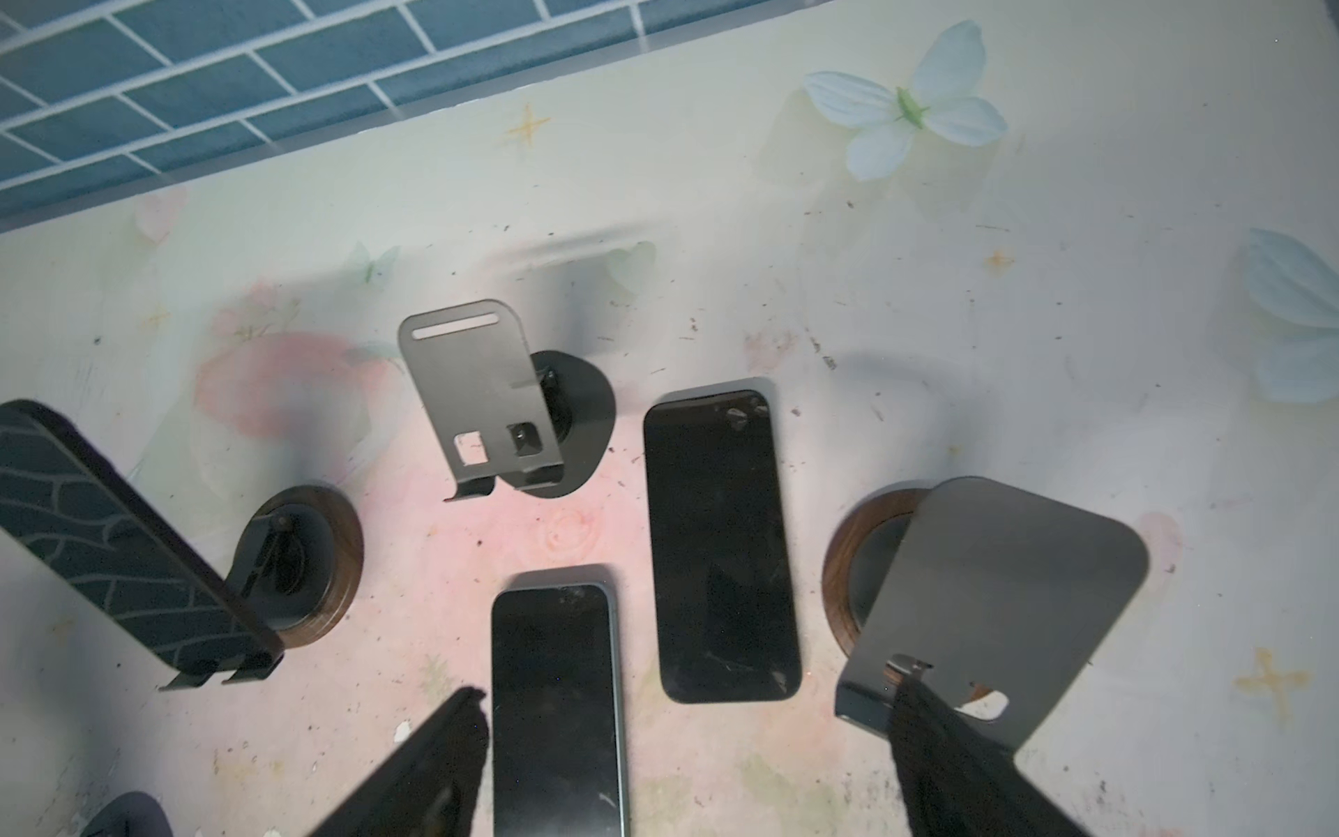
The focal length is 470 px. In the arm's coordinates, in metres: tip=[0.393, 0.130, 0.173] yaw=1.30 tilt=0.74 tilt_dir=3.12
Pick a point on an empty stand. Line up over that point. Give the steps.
Empty stand: pixel (1015, 579)
Spot straight below the gripper: (740, 619)
Error right in the picture ≈ 0.099 m
Error up in the picture ≈ 0.021 m
Picture right, in the arm's axes = (cos(yaw), sin(yaw)) = (cos(1.30), sin(1.30)) = (0.267, 0.964)
Picture up, in the arm's axes = (-sin(yaw), cos(yaw)) = (-0.964, 0.267)
Move = error right × picture right + error up × picture up = 0.099 × (0.267, 0.964) + 0.021 × (-0.964, 0.267) = (0.006, 0.101) m
Target = tip + move = (0.393, 0.130) + (0.006, 0.101) = (0.399, 0.231) m
Distance to move = √(0.006² + 0.101²) = 0.101 m
Lined up before the move (within 0.02 m)? 0.101 ≥ 0.02, so no
